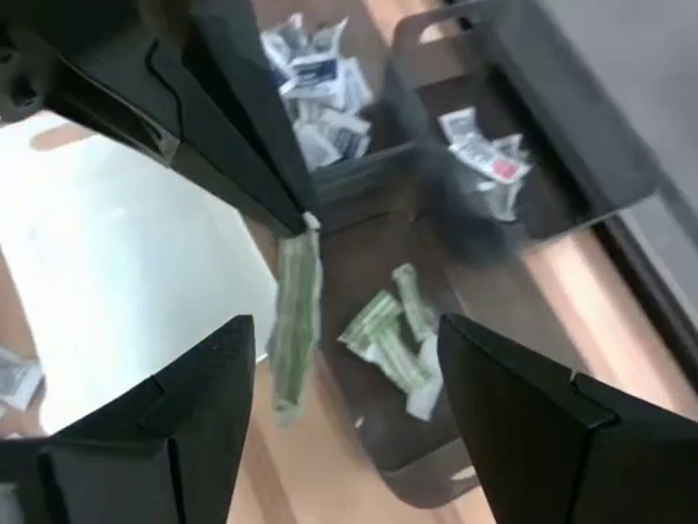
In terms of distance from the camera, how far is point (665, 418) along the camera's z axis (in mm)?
67

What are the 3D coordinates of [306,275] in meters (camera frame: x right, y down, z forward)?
(-0.011, 0.003, 0.118)

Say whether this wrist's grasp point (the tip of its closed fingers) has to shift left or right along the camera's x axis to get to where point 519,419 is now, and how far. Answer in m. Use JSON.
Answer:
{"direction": "right", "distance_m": 0.025}

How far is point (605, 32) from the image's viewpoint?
189.8 centimetres

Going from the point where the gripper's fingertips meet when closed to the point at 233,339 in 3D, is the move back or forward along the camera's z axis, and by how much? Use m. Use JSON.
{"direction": "back", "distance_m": 0.020}

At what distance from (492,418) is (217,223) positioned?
0.986ft

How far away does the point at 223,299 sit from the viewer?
0.337 m

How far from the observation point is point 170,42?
0.352ft

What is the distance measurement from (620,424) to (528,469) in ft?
0.059

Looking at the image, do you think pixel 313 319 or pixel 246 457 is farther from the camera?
pixel 246 457

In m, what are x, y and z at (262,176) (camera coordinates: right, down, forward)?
(-0.020, -0.020, 0.108)

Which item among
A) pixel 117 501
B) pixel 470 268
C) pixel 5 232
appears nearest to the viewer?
pixel 117 501

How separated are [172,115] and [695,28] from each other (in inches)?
100.09

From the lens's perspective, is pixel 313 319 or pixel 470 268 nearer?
pixel 313 319

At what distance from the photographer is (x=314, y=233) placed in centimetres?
11.7

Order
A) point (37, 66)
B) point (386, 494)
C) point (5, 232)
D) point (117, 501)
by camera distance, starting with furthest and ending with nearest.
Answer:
point (386, 494) > point (5, 232) > point (37, 66) > point (117, 501)

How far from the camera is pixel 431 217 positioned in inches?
14.75

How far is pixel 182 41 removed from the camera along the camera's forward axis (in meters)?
0.103

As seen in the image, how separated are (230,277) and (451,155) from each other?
0.178 meters

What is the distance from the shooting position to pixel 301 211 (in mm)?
115

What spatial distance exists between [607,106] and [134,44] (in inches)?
15.16

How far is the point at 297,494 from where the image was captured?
306 millimetres

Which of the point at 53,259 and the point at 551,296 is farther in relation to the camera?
the point at 551,296

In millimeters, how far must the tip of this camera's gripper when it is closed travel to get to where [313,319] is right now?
14

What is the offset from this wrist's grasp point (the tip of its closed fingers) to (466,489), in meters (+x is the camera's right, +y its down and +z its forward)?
(0.060, 0.103, 0.146)

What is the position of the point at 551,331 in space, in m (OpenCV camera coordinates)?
(0.125, 0.043, 0.302)

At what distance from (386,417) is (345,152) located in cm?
20.3
